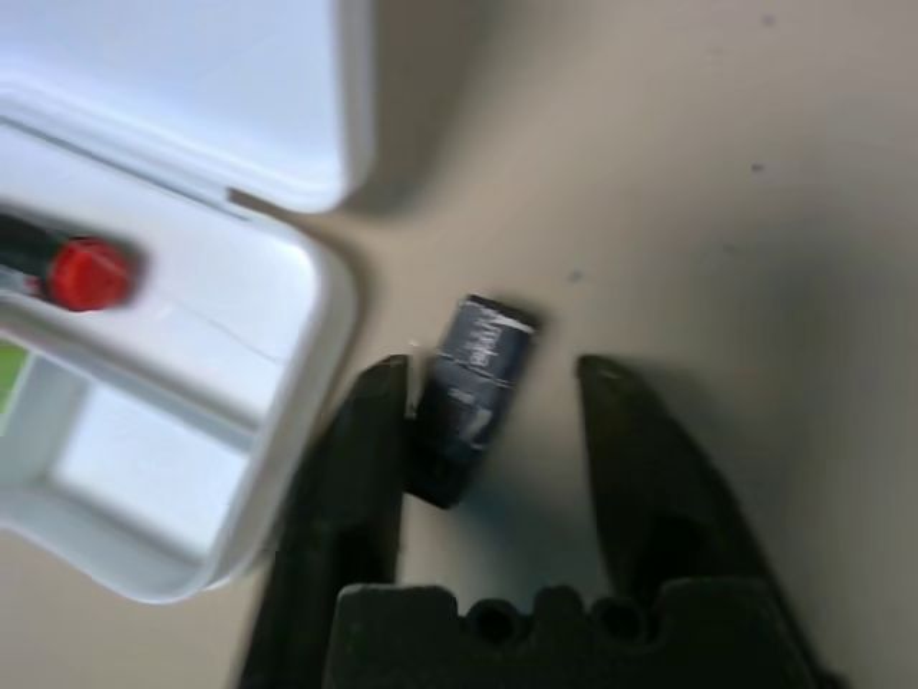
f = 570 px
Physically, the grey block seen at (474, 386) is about 43 millimeters in length.
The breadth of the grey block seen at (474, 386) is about 18 millimeters.
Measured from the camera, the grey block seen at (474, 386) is 113 millimeters away.
